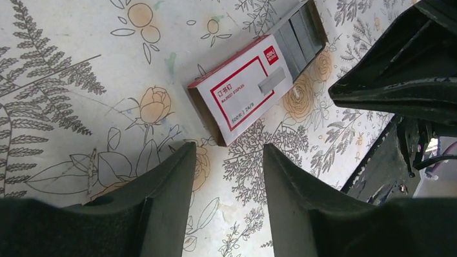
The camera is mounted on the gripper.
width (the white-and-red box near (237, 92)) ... 0.039 meters
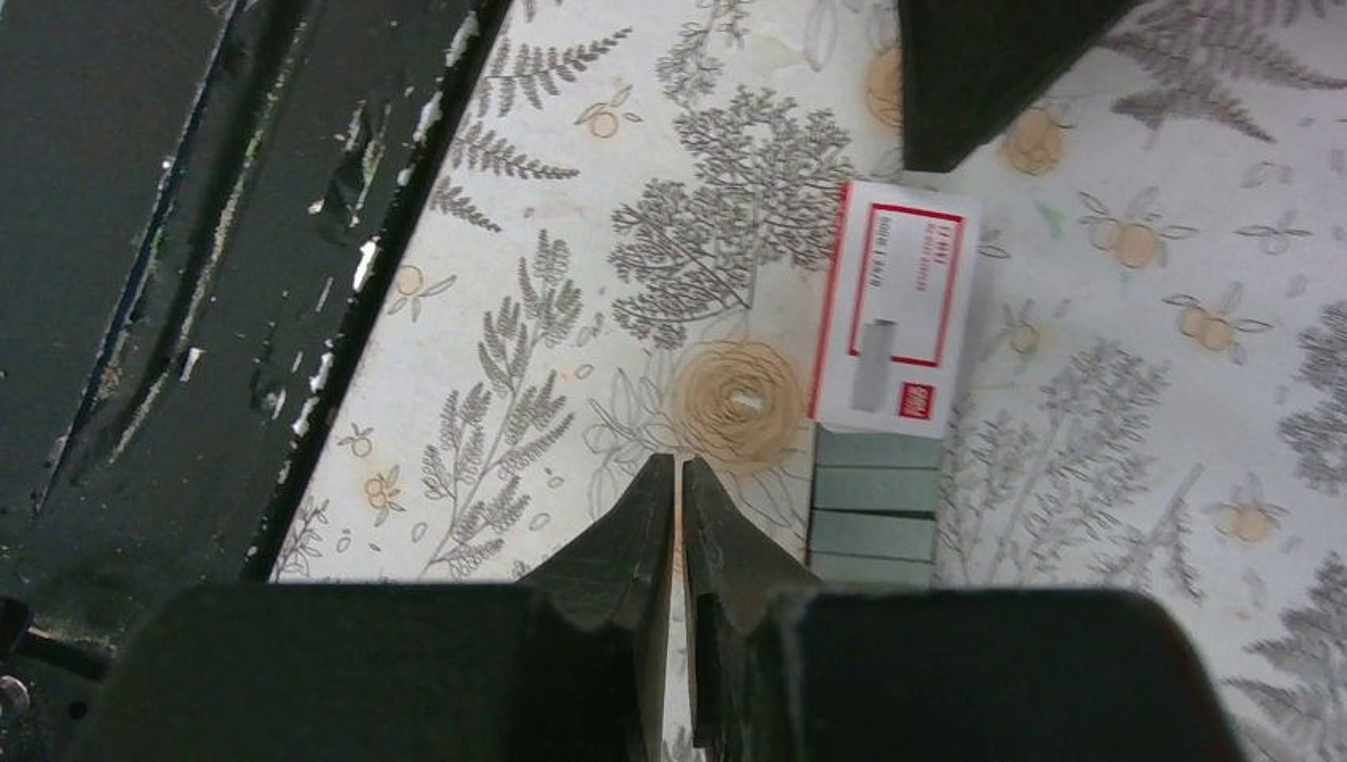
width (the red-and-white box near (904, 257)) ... 0.039 meters
